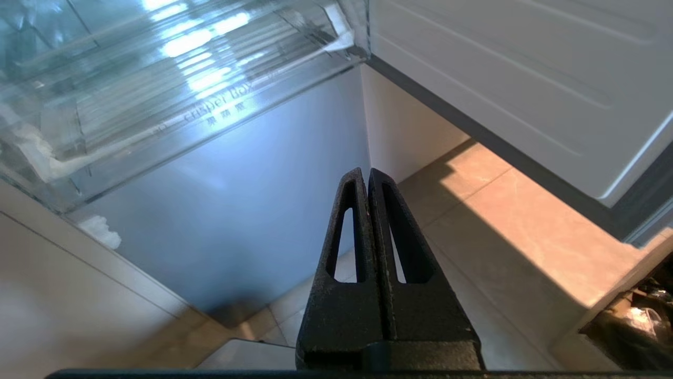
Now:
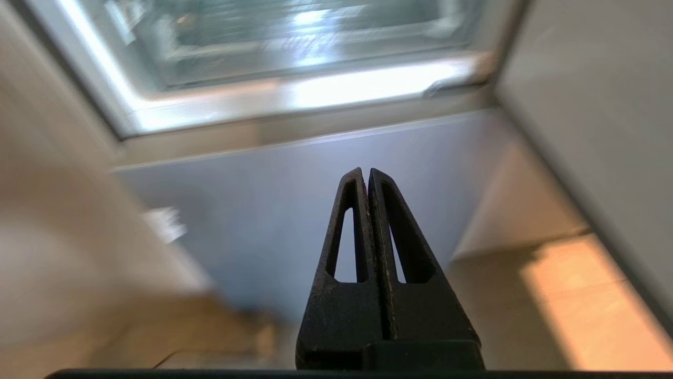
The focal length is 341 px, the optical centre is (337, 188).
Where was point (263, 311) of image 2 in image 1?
[235, 303]
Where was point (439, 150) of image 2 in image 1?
[310, 88]
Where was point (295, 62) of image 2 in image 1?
[167, 53]
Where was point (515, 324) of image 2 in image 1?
[449, 229]
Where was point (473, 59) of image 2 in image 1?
[305, 11]
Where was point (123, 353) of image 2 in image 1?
out of view
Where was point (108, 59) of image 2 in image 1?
out of view
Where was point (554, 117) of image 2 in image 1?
[359, 22]
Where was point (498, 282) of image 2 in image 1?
[425, 204]
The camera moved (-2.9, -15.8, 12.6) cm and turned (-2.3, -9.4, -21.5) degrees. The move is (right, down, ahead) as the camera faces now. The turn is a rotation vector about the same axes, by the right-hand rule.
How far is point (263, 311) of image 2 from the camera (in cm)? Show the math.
In image 1: (235, 303)
Lens distortion: small
Without the rotation = (235, 303) rotated by (2.3, 9.4, 21.5) degrees = (263, 251)
Shift in y = 251 - 311 = -60 px
Pixels from centre = 251 - 188 = 63 px
Depth = (focal length * move down - pixels from centre * move ahead) / shift = (341 * (-15.8) - 63 * 12.6) / (-60) = (-5387.8 - 793.8) / (-60) = -6181.6 / (-60) = 103.0 cm
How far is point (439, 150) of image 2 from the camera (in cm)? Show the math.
In image 1: (310, 88)
Lens distortion: small
Without the rotation = (310, 88) rotated by (2.3, 9.4, 21.5) degrees = (407, 80)
Shift in y = 80 - 150 = -70 px
Pixels from centre = 80 - 188 = -108 px
Depth = (focal length * move down - pixels from centre * move ahead) / shift = (341 * (-15.8) - (-108) * 12.6) / (-70) = (-5387.8 - (-1360.8)) / (-70) = -4027 / (-70) = 57.5 cm
